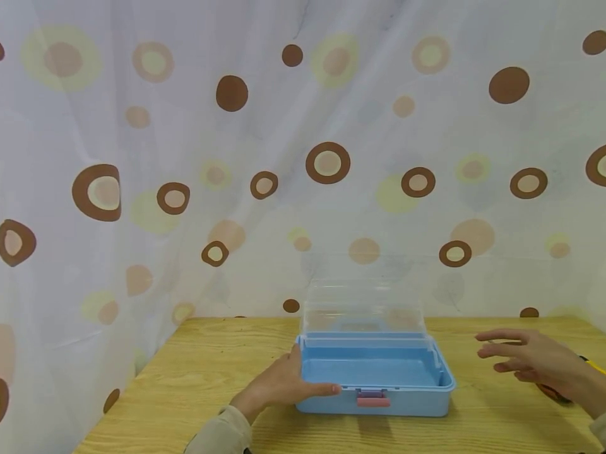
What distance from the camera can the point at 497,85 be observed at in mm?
619

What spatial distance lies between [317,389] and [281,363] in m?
0.07

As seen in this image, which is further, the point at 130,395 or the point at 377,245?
the point at 377,245

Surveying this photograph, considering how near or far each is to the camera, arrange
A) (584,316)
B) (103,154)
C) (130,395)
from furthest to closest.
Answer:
(584,316)
(130,395)
(103,154)

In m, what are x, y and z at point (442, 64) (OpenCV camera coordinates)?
(0.279, -0.362, 0.621)

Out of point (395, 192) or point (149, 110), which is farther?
point (395, 192)

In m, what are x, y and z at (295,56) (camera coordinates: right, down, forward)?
(-0.014, -0.380, 0.630)

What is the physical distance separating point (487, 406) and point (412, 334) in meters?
0.16

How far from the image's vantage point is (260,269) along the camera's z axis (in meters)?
0.79

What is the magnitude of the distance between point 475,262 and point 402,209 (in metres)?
0.23

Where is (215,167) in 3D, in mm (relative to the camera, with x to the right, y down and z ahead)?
(-191, -145, 693)

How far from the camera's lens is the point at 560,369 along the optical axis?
392mm

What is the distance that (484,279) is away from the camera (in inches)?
29.06

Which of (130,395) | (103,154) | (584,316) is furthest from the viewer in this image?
(584,316)

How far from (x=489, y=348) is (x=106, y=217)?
648 mm

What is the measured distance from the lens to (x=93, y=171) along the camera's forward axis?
50.3 centimetres

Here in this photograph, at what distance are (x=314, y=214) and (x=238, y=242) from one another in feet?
0.66

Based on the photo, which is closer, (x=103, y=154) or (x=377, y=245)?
(x=103, y=154)

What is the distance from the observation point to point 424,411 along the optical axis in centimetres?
49.7

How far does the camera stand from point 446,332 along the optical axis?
27.93 inches

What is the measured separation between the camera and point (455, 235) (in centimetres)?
71.8

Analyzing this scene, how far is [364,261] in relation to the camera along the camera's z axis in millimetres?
757

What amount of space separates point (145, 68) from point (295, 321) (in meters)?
0.68
